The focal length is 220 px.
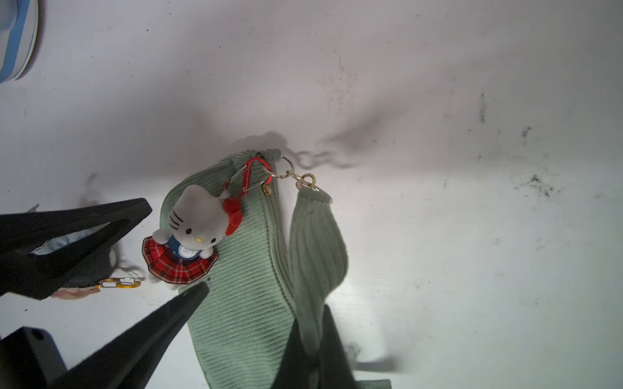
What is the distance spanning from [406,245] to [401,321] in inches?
2.59

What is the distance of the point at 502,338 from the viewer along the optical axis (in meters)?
0.175

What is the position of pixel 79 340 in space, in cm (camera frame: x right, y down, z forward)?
(-38.3, 22.7, 35.8)

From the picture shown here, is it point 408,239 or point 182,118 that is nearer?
point 408,239

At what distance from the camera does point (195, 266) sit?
8.32 inches

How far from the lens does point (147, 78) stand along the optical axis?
0.277 m

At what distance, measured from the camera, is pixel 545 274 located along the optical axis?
6.47 inches

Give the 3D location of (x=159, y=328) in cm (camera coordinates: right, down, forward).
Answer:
(-7.2, 6.0, 10.3)

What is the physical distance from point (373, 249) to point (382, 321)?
6.4cm

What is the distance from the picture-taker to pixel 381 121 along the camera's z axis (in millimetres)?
194

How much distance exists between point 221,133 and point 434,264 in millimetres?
247

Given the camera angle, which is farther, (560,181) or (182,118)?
(182,118)

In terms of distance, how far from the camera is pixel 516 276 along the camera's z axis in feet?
0.557

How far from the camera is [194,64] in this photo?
253mm

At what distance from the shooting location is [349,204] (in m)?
0.207

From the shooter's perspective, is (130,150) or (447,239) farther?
(130,150)

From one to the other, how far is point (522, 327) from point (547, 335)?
16 mm

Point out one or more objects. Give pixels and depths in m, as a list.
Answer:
- red carabiner [250,175]: 0.206 m
- yellow clip [117,282]: 0.295 m
- sage-green corduroy bag [242,303]: 0.222 m
- white cat plush [197,219]: 0.192 m
